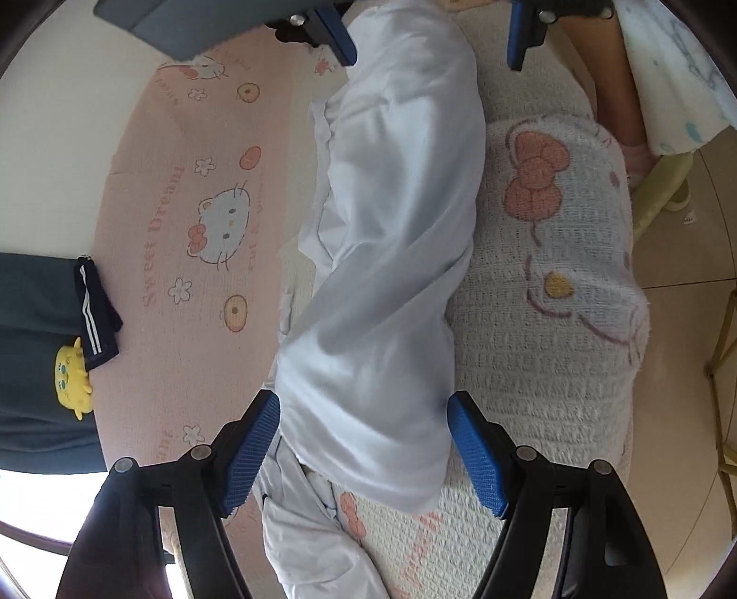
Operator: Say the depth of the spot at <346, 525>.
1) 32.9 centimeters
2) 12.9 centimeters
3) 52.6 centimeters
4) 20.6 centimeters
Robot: 4) 20.6 centimeters
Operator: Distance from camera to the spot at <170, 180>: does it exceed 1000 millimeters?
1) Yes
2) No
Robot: 2) No
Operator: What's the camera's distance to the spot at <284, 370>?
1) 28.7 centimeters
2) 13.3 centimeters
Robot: 2) 13.3 centimeters
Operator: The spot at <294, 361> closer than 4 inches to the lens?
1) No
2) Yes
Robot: 1) No
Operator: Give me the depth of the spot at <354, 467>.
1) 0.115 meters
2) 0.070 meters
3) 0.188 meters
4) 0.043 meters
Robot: 1) 0.115 meters
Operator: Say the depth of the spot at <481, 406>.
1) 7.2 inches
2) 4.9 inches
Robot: 2) 4.9 inches
